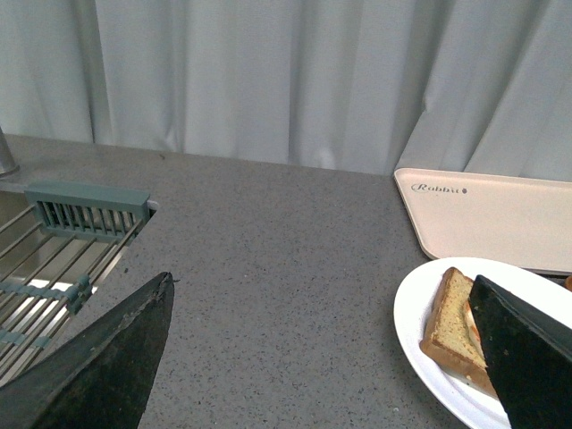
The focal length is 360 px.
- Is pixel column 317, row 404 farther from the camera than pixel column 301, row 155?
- nope
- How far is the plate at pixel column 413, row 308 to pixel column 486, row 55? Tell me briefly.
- Just about 44.3 cm.
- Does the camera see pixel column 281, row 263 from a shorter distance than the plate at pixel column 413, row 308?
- nope
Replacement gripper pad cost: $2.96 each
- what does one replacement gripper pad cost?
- One replacement gripper pad costs $2.96.
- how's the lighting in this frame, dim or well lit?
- well lit, fairly even
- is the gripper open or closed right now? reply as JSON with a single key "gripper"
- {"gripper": "open"}
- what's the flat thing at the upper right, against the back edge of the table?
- pale pink tray or board
